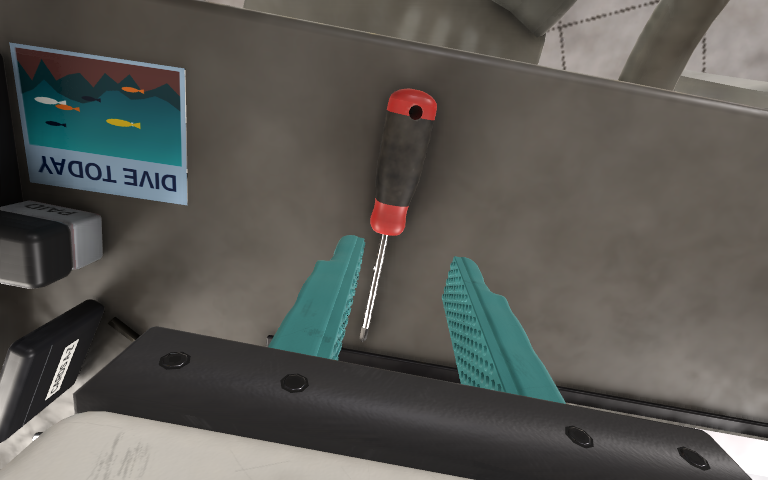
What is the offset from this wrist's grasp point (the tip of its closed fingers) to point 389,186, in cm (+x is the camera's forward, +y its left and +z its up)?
(7.8, 0.6, 5.1)

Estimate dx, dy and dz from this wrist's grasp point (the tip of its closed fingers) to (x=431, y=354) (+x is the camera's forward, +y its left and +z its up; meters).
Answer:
(0.150, -0.032, -0.086)

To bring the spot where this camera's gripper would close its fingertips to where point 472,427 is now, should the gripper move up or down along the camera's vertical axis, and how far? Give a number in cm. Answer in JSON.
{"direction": "down", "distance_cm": 1.7}

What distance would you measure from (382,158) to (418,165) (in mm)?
25

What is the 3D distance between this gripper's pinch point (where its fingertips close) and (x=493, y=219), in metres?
0.137

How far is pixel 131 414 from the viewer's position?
56mm

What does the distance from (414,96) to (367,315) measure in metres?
0.172

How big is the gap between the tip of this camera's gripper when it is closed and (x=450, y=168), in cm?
12.7

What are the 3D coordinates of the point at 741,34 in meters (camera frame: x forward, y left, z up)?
(0.891, -0.834, 0.480)

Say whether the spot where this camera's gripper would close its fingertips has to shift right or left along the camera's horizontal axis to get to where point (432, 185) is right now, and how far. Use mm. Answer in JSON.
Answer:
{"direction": "right", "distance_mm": 27}

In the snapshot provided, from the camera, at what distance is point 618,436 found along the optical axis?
69mm

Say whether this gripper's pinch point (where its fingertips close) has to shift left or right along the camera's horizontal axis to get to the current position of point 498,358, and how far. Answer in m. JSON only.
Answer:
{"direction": "right", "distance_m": 0.022}

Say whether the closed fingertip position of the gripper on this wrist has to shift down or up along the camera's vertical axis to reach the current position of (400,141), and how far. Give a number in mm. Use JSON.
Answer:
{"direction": "up", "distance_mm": 79}

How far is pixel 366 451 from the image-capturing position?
56 millimetres

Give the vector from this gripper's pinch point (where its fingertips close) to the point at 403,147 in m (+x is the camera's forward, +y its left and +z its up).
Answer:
(0.067, -0.003, 0.075)

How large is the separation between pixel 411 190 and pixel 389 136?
0.132 feet

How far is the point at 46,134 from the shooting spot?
289mm

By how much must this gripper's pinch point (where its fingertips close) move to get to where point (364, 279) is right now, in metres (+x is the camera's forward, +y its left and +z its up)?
(0.130, 0.026, -0.018)

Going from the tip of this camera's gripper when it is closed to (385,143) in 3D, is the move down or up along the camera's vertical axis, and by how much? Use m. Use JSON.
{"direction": "up", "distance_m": 0.079}

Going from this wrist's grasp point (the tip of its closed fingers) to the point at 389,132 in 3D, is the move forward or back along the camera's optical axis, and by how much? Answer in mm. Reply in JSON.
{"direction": "forward", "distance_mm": 66}
